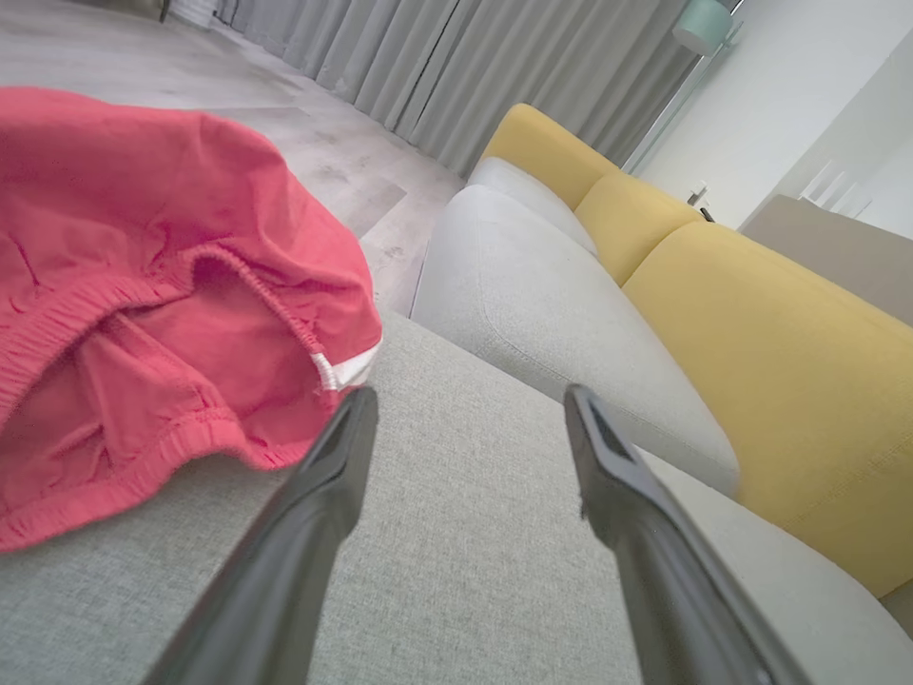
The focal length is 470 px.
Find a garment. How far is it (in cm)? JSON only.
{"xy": [77, 286], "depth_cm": 16.1}
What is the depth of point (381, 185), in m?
2.166
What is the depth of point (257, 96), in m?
2.139
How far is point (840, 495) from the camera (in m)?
0.709
